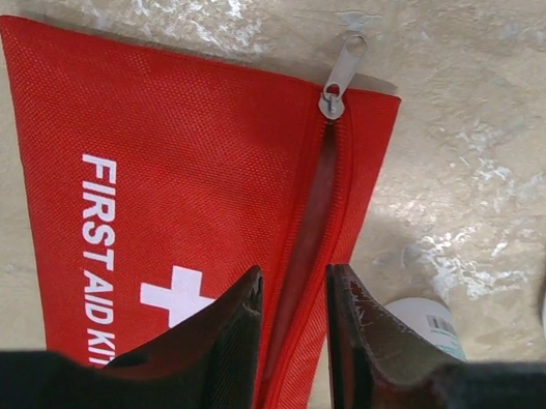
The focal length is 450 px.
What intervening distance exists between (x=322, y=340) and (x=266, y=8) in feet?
0.49

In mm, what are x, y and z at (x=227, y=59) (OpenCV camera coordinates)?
(-16, -53, 164)

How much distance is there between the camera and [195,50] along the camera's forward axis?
0.16m

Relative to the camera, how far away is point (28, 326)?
0.25 metres

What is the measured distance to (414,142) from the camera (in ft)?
0.57

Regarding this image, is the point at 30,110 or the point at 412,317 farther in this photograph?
the point at 412,317

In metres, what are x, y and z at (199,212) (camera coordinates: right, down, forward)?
(-0.028, 0.003, 0.177)

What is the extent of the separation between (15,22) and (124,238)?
84mm

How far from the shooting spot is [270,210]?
0.17 meters

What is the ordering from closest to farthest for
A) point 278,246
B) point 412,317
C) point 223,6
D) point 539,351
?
point 223,6 < point 278,246 < point 412,317 < point 539,351

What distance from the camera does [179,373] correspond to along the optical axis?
0.207 ft

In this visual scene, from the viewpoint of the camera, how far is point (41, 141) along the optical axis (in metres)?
0.17

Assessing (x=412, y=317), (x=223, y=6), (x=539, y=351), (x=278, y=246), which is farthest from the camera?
(x=539, y=351)

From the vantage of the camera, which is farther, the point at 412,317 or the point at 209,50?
the point at 412,317

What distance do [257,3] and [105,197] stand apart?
91 mm

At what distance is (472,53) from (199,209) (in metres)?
0.12

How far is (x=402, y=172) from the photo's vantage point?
181mm

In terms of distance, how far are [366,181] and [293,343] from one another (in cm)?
8.5

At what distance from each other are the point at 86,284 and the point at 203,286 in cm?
5.1

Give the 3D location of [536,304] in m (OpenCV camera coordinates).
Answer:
(0.135, 0.052, 0.214)

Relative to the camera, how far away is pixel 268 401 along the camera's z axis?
232 mm

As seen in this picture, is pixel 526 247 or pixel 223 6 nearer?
pixel 223 6

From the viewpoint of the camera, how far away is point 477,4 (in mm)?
146
